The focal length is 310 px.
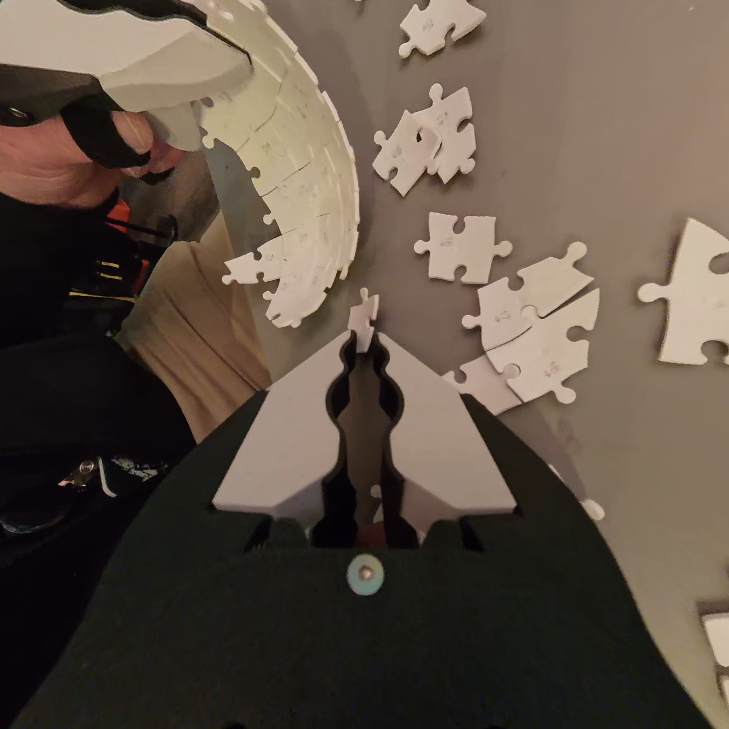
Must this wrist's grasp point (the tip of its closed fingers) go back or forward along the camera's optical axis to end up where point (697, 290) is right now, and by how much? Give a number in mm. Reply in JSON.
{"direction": "back", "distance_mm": 64}

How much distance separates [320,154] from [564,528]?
17.2cm

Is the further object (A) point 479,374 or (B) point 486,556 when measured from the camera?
(A) point 479,374

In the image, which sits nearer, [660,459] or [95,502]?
[660,459]

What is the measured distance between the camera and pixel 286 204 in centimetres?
17.6

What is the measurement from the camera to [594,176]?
0.10m

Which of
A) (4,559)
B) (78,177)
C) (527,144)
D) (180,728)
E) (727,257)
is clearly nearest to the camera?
(180,728)

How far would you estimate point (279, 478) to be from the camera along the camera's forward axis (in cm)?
6.9

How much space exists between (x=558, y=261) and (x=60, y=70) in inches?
7.63

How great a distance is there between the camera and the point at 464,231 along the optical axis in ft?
0.42

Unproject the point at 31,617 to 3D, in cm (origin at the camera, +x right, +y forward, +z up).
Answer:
(-17.3, 15.9, -13.2)

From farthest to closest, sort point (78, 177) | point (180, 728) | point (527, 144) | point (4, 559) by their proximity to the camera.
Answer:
point (78, 177) > point (4, 559) > point (527, 144) > point (180, 728)

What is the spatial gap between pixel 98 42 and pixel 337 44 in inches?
4.53

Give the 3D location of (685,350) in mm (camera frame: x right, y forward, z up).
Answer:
(94, 89, 4)

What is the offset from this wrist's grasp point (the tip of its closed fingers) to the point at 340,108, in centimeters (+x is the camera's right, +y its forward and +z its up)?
(-1.4, 1.5, 12.5)

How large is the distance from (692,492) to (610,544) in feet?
0.10

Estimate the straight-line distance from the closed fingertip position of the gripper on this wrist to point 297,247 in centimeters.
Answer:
7.3

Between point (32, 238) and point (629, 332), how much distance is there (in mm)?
380

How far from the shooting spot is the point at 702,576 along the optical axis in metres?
0.09

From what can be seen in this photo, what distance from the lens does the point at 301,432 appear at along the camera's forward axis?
8.0 cm

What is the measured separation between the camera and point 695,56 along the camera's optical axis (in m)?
0.09

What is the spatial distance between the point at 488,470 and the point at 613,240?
0.294 ft

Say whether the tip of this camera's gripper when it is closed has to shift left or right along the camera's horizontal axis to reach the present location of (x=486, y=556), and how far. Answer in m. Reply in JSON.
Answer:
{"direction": "right", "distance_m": 0.020}

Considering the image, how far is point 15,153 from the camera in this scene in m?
0.15

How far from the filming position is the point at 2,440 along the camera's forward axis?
0.640 ft

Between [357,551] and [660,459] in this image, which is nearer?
[357,551]

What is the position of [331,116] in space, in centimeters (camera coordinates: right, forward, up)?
(-1.3, 12.2, 9.8)
